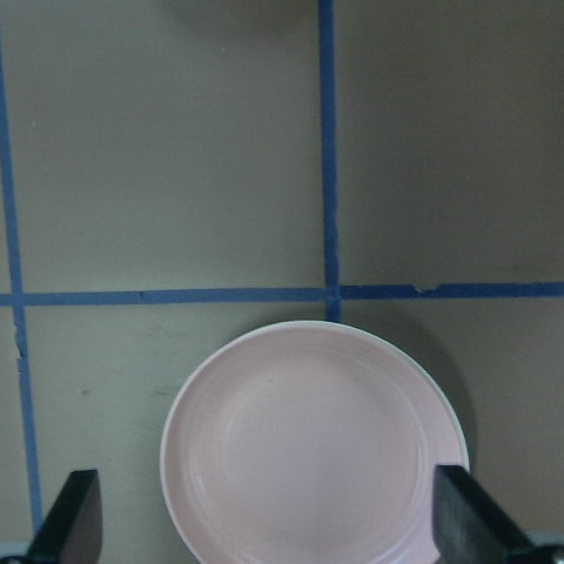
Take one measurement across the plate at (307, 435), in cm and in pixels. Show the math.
Actual size ≈ 20.4 cm
Edges: (162, 442), (464, 442)
Size in pixels = 464 - 162 = 302 px
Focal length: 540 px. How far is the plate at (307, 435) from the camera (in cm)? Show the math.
Depth = focal length * actual size / size in pixels = 540 * 20.4 / 302 = 36.5 cm
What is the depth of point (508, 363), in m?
0.370
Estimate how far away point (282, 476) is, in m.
0.403
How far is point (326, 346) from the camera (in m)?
0.375
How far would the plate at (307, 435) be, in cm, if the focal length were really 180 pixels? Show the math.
Depth = focal length * actual size / size in pixels = 180 * 20.4 / 302 = 12.2 cm
